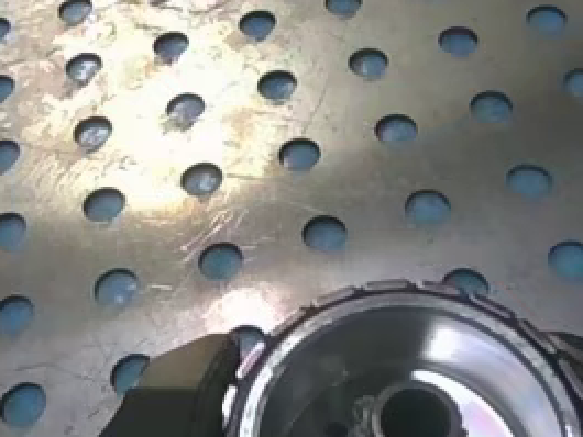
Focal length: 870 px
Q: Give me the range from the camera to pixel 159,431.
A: approx. 83 millimetres
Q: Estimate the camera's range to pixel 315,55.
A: approx. 155 millimetres
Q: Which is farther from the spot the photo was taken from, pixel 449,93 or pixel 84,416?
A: pixel 449,93
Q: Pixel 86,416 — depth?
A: approx. 118 millimetres
